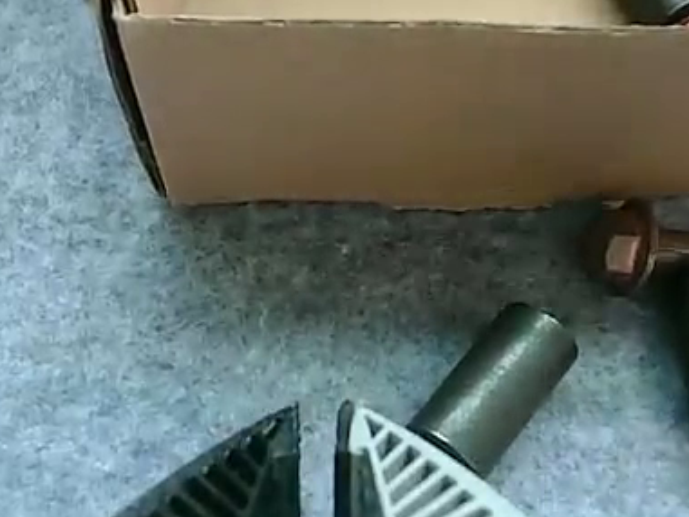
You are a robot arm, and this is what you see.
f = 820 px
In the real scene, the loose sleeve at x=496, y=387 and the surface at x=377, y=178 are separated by 4.6 centimetres, point to point.
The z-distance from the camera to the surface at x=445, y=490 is 10.1 centimetres.
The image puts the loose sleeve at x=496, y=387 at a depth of 14.9 centimetres.
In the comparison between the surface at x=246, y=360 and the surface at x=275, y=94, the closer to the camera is the surface at x=275, y=94.
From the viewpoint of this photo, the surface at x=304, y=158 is 15.1 centimetres away.
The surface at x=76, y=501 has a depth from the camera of 14.7 centimetres.
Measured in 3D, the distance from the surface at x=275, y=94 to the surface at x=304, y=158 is 2.1 centimetres.
